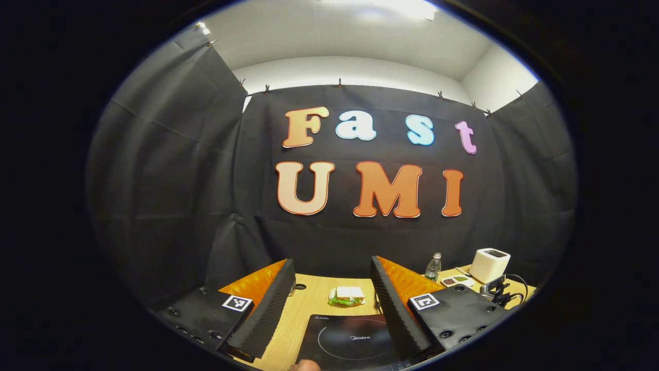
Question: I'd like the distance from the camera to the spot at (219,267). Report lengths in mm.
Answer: From the viewpoint of this photo, the spot at (219,267) is 635 millimeters away.

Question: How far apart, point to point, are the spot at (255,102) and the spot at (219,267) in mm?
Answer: Between the spot at (255,102) and the spot at (219,267), the distance is 1198 millimeters.

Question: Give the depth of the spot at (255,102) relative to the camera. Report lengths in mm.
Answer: The spot at (255,102) sits 931 millimeters from the camera.

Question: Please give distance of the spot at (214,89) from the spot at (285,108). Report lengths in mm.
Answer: The Euclidean distance from the spot at (214,89) to the spot at (285,108) measures 502 millimeters.

